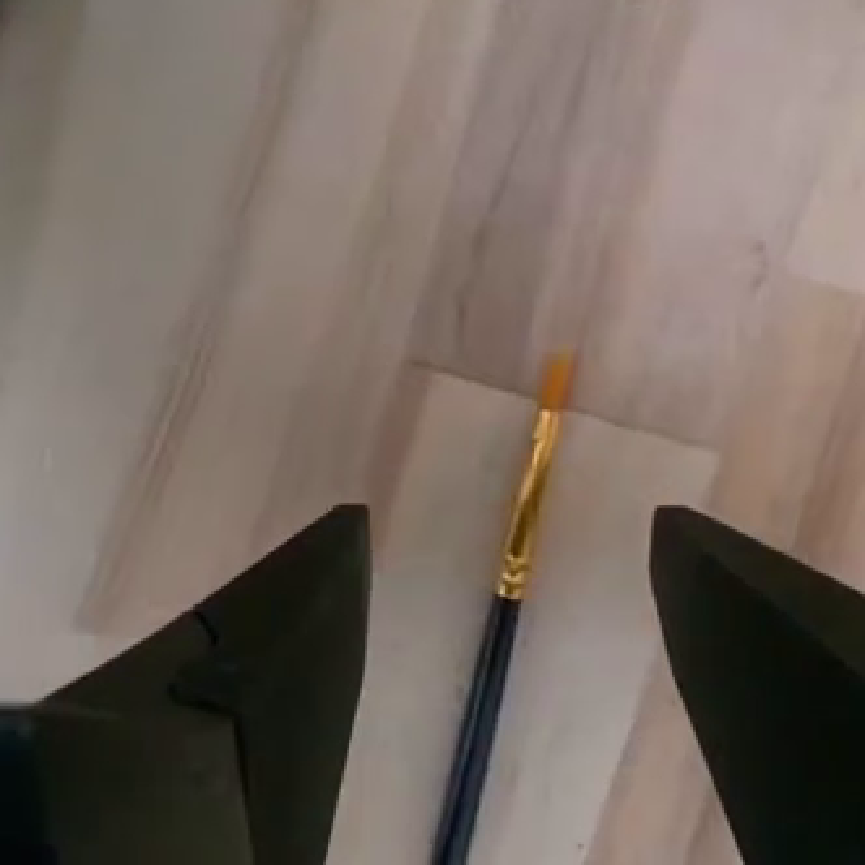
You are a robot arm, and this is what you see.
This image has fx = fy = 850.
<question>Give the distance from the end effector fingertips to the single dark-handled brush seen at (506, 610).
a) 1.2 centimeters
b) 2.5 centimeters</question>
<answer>a)</answer>
